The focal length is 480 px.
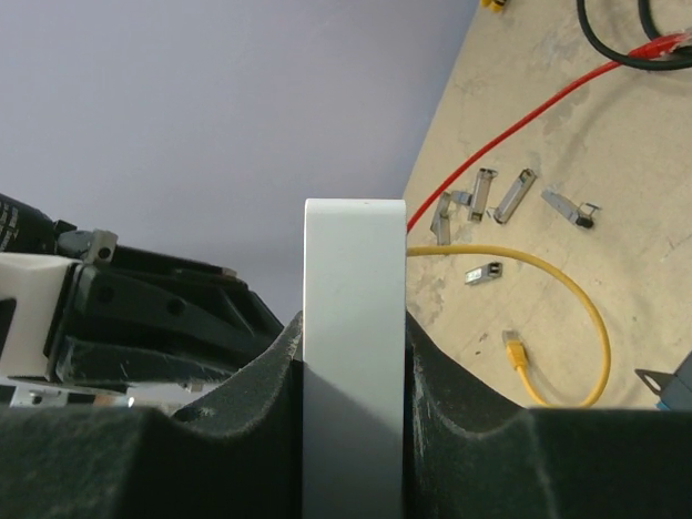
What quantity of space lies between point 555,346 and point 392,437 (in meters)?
0.33

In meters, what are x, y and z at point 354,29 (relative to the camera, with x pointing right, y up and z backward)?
(0.012, 0.321, -0.676)

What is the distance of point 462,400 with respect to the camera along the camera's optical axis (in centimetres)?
7.9

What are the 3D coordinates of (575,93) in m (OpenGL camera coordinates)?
(0.203, 0.147, -0.420)

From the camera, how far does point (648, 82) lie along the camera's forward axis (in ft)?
1.13

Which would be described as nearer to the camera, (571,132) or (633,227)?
(633,227)

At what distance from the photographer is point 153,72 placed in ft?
2.21

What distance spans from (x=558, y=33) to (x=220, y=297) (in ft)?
1.34

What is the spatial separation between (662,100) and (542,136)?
0.13 meters

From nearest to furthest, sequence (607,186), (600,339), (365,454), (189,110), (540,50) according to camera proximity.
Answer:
(365,454) < (600,339) < (607,186) < (540,50) < (189,110)

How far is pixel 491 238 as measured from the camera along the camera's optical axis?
501 millimetres

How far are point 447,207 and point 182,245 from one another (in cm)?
44.9

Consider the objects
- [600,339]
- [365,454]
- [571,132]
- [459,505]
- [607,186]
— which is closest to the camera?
[459,505]

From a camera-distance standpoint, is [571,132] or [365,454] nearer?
[365,454]

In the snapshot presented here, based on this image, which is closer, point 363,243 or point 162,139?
point 363,243

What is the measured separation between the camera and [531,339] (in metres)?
0.41

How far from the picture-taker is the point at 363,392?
0.10 meters

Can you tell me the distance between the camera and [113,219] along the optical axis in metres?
0.77

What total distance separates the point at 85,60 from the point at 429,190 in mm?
497

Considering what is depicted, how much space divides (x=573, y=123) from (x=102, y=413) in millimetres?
456

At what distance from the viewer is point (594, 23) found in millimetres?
413

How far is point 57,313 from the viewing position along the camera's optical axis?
0.24m

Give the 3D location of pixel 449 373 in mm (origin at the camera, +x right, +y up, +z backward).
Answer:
(20, -22, -93)
